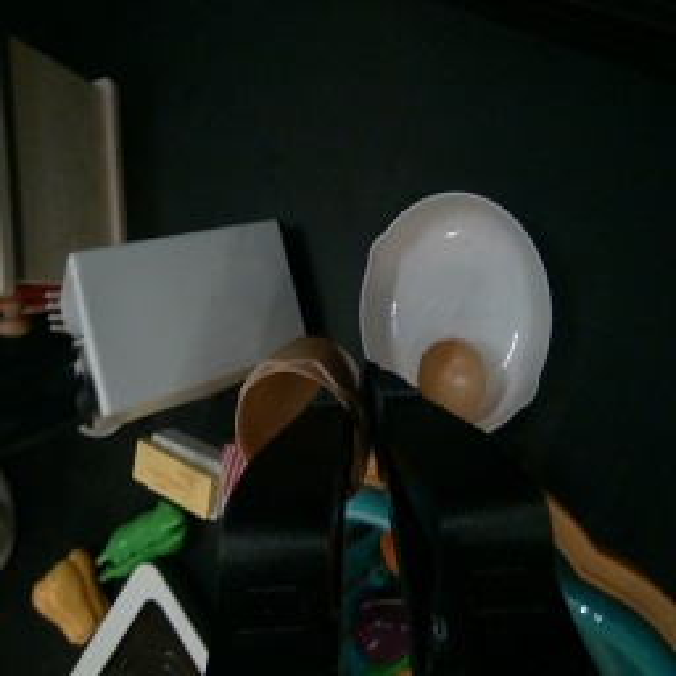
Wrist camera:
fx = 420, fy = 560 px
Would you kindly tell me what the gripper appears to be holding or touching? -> The gripper appears to be holding a hollow, brown, rounded shell-like piece by its edge.
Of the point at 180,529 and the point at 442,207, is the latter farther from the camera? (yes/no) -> No
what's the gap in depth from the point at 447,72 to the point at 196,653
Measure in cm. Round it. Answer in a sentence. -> I'd say 6 cm.
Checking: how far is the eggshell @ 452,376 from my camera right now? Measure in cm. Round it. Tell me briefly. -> 24 cm from the camera.
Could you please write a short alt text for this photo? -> A black gripper hovers over a dark surface scattered with toy food, a white bowl and other colourful items.
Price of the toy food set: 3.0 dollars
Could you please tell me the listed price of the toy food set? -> The listed price of the toy food set is 3.0 dollars.
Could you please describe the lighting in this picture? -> The lighting is rather dim, with a dark background and a few soft highlights on the shiny surfaces.
